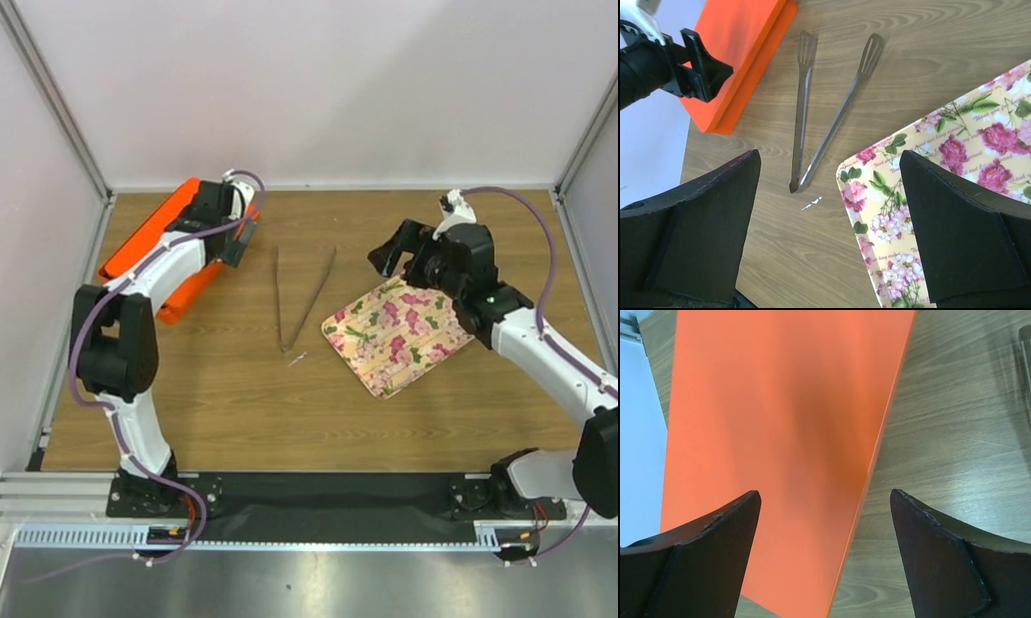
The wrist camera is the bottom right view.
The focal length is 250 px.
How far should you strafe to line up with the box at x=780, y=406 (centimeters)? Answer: 3.4 cm to the left, more or less.
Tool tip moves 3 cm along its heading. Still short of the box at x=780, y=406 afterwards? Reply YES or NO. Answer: YES.
